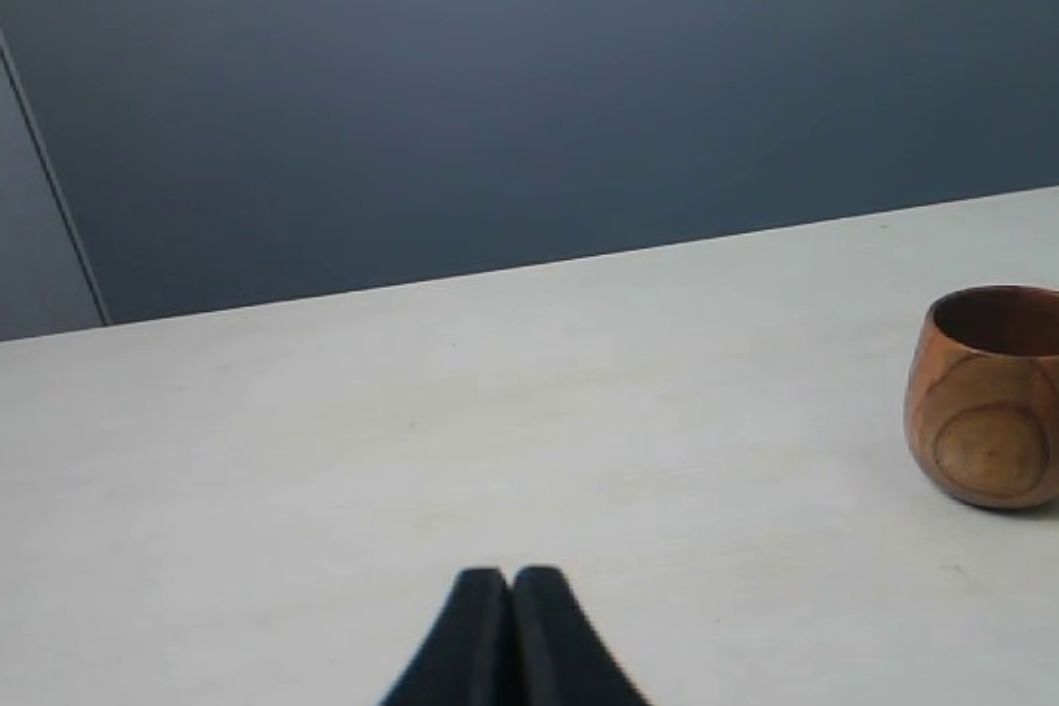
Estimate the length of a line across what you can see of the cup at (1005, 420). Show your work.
True size ≈ 9.5 cm
Edge pixels: (1000, 510), (1014, 287)
Size in pixels = sqrt((1014 - 1000)^2 + (510 - 287)^2) = 223 px
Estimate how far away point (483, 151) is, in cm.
88.3
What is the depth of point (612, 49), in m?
0.841
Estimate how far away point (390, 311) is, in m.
0.646
